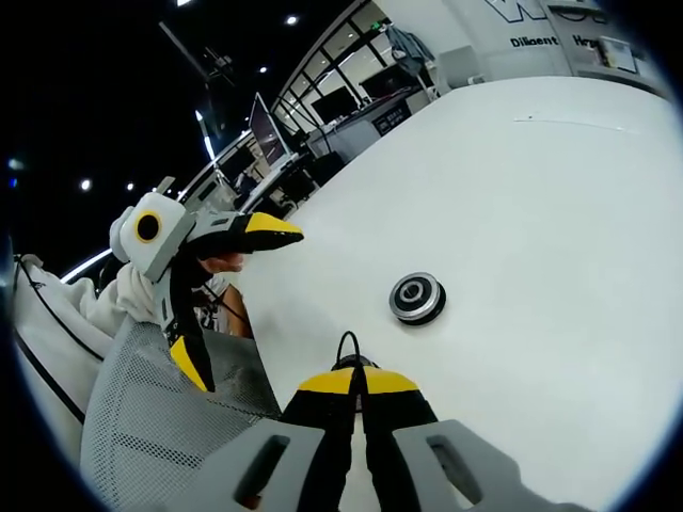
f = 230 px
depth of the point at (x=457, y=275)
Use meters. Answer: 0.18
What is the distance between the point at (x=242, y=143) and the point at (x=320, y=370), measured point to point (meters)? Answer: 5.87
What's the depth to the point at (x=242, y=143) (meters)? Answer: 4.50
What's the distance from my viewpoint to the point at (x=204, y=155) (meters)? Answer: 3.96
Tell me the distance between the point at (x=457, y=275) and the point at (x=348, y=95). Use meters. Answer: 2.85
